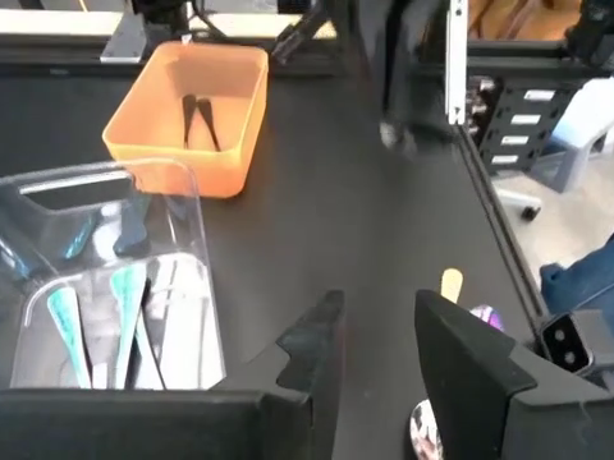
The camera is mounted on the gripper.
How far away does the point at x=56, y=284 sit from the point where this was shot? 37.5 centimeters
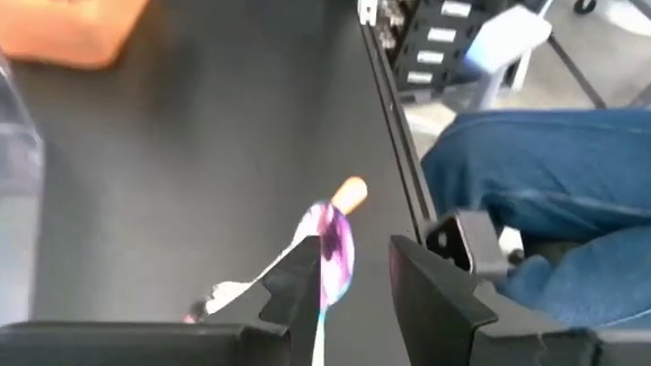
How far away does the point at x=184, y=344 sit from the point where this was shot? 3.5 centimeters
